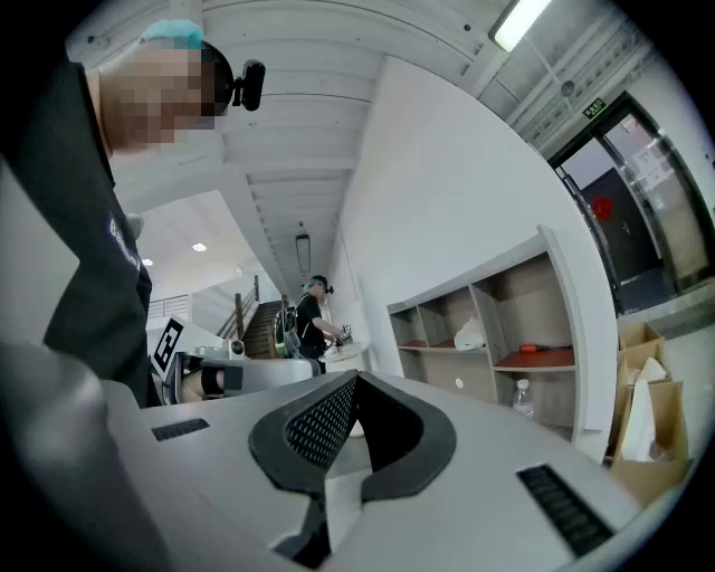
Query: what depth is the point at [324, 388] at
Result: Approximately 0.087 m.
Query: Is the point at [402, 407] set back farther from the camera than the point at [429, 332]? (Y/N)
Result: N
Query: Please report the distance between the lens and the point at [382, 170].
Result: Approximately 1.112 m.
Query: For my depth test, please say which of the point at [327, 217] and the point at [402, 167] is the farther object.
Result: The point at [327, 217] is further.
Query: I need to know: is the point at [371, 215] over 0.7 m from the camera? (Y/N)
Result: Y
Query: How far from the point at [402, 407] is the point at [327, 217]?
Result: It's about 2.660 m.
